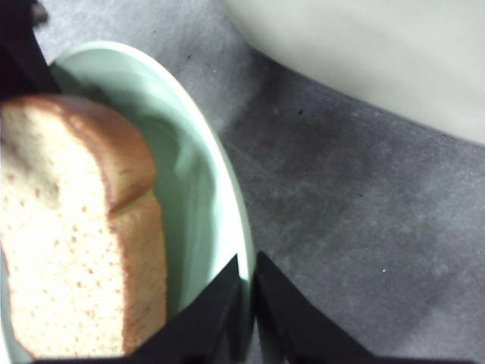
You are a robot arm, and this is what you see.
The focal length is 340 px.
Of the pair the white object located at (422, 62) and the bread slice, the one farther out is the white object.
